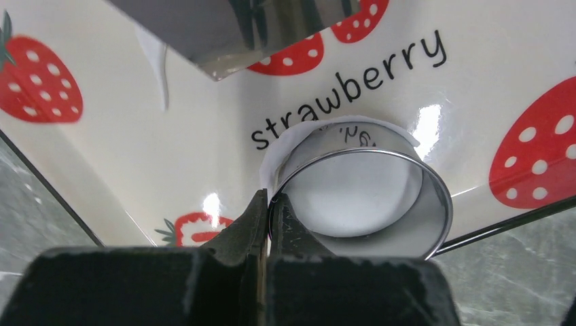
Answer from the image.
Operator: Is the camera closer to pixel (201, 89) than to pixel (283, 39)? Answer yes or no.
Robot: no
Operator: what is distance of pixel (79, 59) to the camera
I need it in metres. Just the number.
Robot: 0.158
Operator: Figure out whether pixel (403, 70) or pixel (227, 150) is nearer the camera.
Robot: pixel (403, 70)
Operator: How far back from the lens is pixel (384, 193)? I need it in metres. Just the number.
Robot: 0.157
